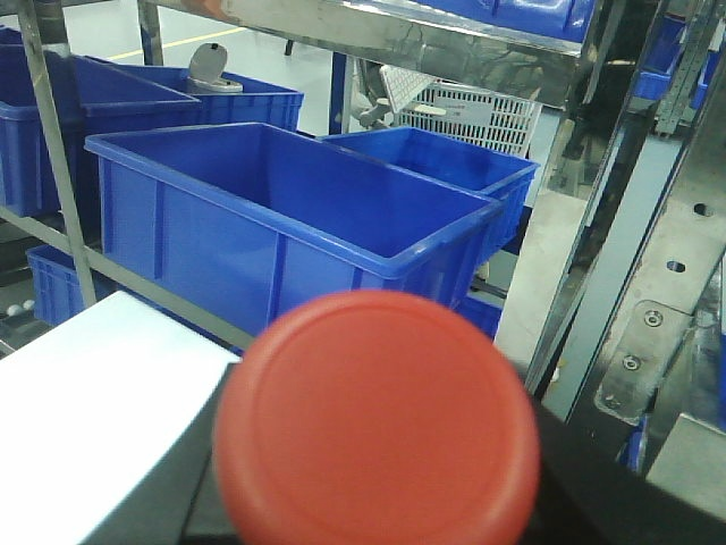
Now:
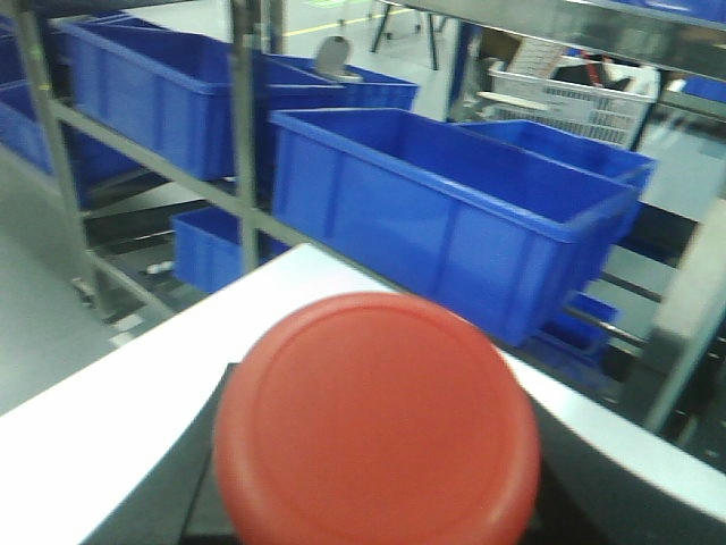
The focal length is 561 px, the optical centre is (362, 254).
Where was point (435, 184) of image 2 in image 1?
[256, 217]
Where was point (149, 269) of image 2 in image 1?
[9, 311]
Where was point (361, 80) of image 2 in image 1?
[239, 89]
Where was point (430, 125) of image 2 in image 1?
[295, 141]
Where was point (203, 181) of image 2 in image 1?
[28, 217]
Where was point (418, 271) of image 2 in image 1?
[255, 314]
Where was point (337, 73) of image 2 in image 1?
[215, 82]
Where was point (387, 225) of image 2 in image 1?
[218, 263]
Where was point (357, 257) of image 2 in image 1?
[194, 298]
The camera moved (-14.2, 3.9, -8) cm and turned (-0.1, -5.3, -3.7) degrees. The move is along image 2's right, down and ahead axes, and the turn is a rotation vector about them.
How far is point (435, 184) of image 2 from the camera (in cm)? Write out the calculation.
In image 1: (256, 217)
Lens distortion: small
Without the rotation = (256, 217) rotated by (0.1, 5.3, 3.7) degrees = (312, 211)
Shift in x = 312 - 435 = -123 px
Pixels from centre = 312 - 362 = -50 px
Depth = (focal length * move right - pixels from centre * move ahead) / shift = (561 * (-14.2) - (-50) * (-8)) / (-123) = (-7966.2 - 400) / (-123) = -8366.2 / (-123) = 68.0 cm
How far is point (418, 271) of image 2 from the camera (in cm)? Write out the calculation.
In image 1: (255, 314)
Lens distortion: small
Without the rotation = (255, 314) rotated by (0.1, 5.3, 3.7) degrees = (304, 307)
Shift in x = 304 - 418 = -114 px
Pixels from centre = 304 - 362 = -58 px
Depth = (focal length * move right - pixels from centre * move ahead) / shift = (561 * (-14.2) - (-58) * (-8)) / (-114) = (-7966.2 - 464) / (-114) = -8430.2 / (-114) = 73.9 cm
